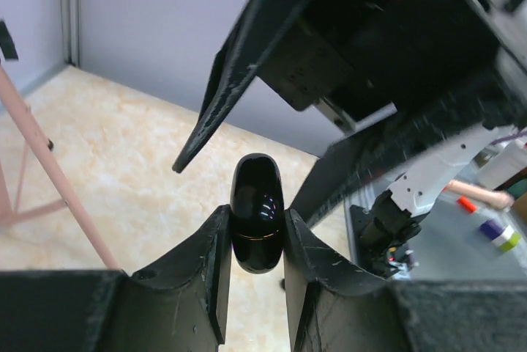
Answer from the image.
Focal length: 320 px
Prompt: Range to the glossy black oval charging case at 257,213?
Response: 12.5 cm

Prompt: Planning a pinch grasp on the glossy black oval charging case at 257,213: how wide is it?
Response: 2.2 cm

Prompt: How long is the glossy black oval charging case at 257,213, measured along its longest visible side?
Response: 5.2 cm

